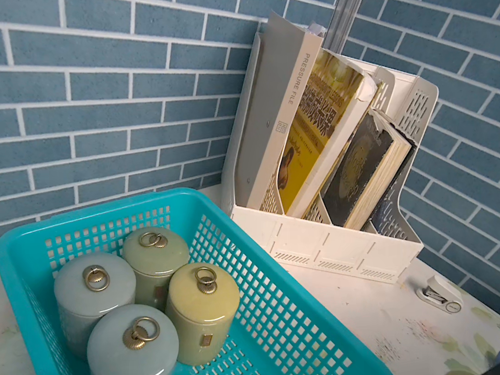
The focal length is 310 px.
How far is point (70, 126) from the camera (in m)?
0.442
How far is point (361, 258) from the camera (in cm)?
53.0
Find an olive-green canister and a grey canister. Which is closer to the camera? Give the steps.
Olive-green canister: at (156, 249), depth ~ 36.0 cm
Grey canister: at (134, 338), depth ~ 26.7 cm
Compare the depths: 26.7 < 36.0
Answer: grey canister
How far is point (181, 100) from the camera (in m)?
0.532
